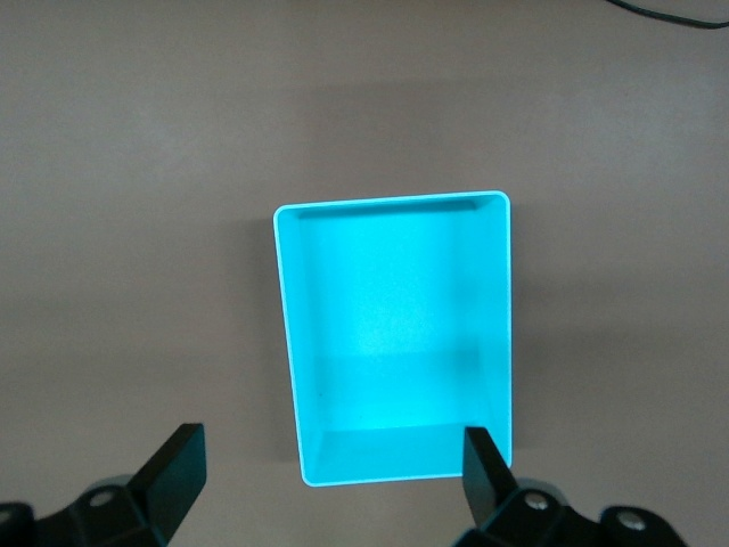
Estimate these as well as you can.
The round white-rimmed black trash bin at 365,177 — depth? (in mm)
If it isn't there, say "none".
none

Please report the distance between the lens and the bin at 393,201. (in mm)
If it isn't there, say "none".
From the lens, the bin at 393,201 is about 468 millimetres away.

